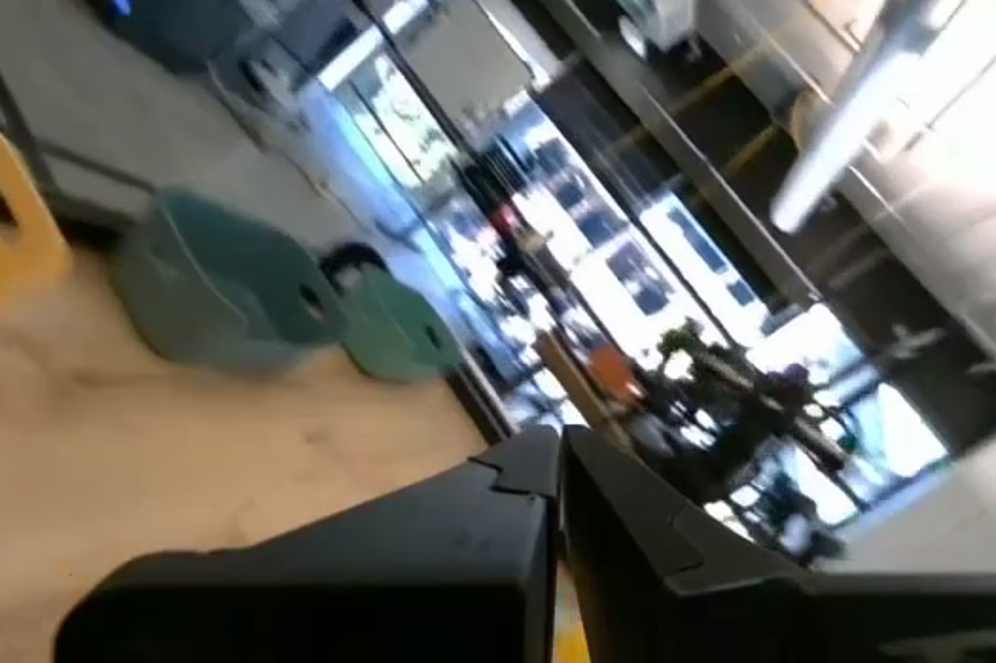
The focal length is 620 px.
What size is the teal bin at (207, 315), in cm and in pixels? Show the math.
Actual size ≈ 15.8 cm
Opposite edges: (119, 250), (334, 340)
Size in the image = √((334 − 119)² + (340 − 250)²) = 233 px
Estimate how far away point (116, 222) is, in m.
0.374
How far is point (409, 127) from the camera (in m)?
4.700
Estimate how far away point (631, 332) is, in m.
4.331
